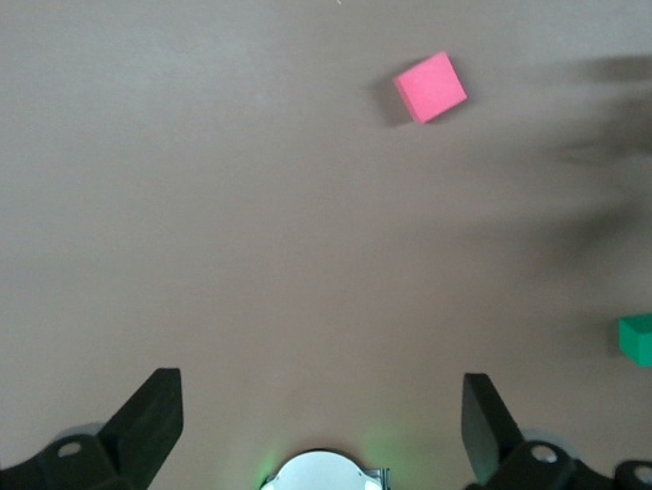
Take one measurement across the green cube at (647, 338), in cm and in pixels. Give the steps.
True size ≈ 7.2 cm
Opposite edges: (647, 314), (647, 365)
Apparent size = 365 − 314 = 51 px
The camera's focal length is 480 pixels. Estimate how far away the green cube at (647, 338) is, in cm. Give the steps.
Depth = focal length × true size / apparent size = 480 × 7.2 / 51 = 67.8 cm
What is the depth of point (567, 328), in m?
0.681
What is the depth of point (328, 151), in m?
0.615
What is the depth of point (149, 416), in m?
0.127
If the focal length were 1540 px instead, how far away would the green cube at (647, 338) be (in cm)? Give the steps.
Depth = focal length × true size / apparent size = 1540 × 7.2 / 51 = 217.4 cm
